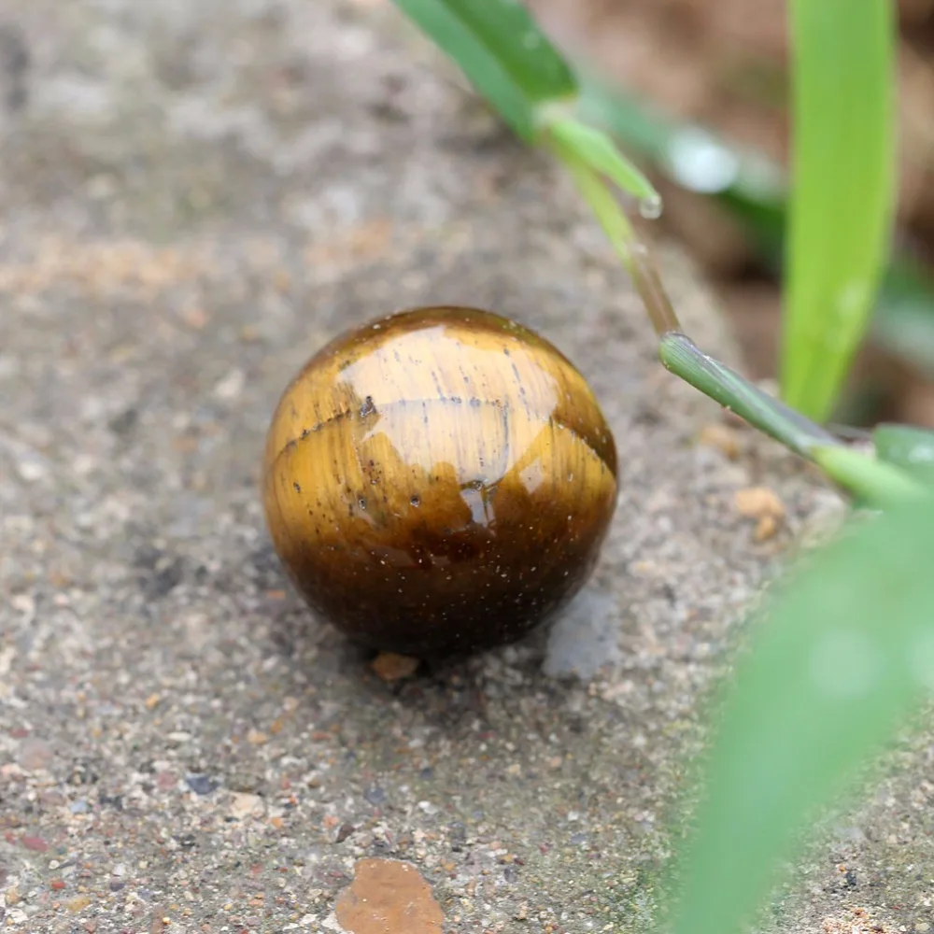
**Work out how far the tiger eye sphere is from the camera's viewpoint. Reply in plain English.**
It's roughly 9.8cm from the lens.

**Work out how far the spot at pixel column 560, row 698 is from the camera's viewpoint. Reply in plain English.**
It's roughly 11.2cm from the lens.

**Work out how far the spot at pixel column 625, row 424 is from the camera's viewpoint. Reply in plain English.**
It's roughly 12.9cm from the lens.

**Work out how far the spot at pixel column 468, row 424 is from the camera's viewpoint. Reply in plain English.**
It's roughly 9.9cm from the lens.

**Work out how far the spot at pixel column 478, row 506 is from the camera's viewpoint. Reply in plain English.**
It's roughly 9.9cm from the lens.

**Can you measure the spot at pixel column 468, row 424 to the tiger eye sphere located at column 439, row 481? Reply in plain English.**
~0.4cm

